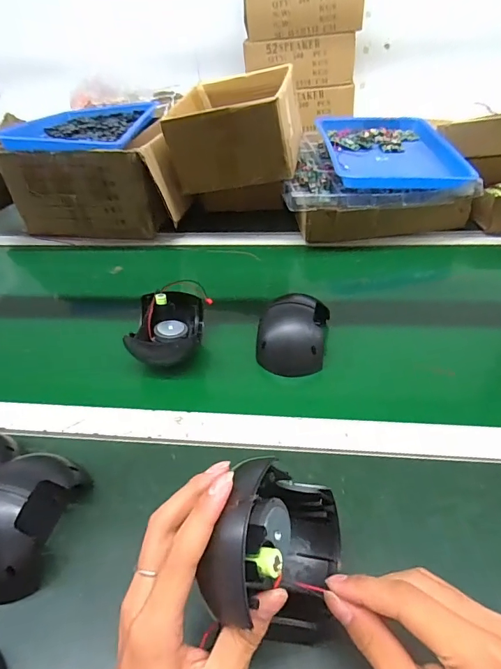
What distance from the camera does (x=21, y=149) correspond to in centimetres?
76.7

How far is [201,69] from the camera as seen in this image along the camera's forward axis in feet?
6.721

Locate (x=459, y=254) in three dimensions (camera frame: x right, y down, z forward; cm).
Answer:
(41.4, -15.8, 80.9)

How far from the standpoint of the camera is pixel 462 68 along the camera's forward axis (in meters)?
1.748

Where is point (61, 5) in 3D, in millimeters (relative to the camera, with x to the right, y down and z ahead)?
(-777, -1355, 1682)

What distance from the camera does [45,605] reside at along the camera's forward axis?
0.354 meters

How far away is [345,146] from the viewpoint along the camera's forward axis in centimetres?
86.0

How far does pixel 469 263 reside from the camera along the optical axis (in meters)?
0.816

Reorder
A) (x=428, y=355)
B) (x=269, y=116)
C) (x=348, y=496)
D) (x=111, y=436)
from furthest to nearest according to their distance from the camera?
(x=428, y=355) > (x=269, y=116) > (x=111, y=436) > (x=348, y=496)

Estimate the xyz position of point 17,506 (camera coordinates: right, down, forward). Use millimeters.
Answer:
(-203, 150, 357)

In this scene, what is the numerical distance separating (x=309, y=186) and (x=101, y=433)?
0.583 meters

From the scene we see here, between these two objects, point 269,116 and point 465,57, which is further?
point 465,57

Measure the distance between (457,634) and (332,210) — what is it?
0.634 meters

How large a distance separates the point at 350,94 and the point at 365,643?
2.046 metres

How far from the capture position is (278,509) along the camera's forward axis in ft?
0.940

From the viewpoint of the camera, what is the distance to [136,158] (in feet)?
2.405

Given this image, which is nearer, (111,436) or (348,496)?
(348,496)

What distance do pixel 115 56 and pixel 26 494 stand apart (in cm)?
213.5

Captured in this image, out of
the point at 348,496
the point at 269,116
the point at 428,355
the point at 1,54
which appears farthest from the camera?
the point at 1,54

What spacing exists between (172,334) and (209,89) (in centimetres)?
70.5

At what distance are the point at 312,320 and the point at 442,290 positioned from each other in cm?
47.0

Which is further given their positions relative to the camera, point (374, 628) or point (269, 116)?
point (269, 116)

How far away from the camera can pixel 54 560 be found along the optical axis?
38.0 cm
